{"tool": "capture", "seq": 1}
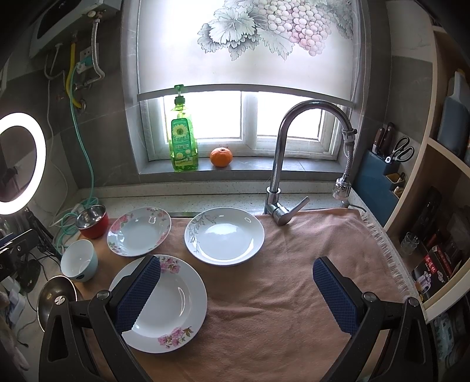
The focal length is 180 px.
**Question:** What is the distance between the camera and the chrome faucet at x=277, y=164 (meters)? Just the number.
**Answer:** 0.413

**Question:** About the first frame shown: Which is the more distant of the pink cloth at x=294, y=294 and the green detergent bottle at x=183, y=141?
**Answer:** green detergent bottle

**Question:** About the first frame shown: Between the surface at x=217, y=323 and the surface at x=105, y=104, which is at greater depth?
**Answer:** surface at x=105, y=104

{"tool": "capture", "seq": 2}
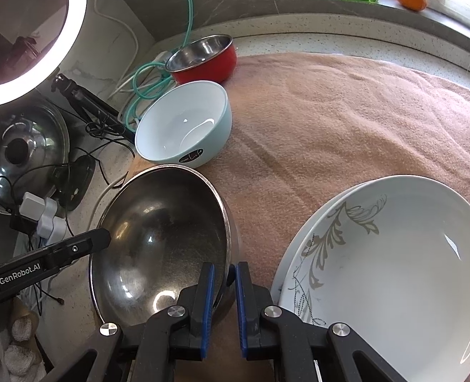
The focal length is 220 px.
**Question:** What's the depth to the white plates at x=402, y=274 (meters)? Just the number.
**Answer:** 0.121

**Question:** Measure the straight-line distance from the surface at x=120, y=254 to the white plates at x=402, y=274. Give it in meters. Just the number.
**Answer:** 0.237

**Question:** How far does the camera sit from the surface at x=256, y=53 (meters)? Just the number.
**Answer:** 0.383

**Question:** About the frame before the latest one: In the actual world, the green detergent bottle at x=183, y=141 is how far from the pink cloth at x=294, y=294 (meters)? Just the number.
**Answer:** 0.502

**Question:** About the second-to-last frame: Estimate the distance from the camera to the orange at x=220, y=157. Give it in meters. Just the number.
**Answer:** 0.577

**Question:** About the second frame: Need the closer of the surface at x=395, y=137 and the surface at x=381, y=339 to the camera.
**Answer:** surface at x=381, y=339

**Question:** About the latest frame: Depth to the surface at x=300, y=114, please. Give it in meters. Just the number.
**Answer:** 0.232

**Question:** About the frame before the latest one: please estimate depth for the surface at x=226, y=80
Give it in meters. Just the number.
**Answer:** 0.467

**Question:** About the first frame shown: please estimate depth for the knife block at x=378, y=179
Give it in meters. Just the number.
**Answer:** 0.474

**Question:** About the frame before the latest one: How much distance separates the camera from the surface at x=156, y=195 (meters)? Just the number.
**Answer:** 0.616

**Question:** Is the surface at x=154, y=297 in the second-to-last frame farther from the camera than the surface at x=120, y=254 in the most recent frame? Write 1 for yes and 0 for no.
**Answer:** 1

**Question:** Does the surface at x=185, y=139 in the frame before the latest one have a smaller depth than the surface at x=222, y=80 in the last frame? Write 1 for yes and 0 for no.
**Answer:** 0

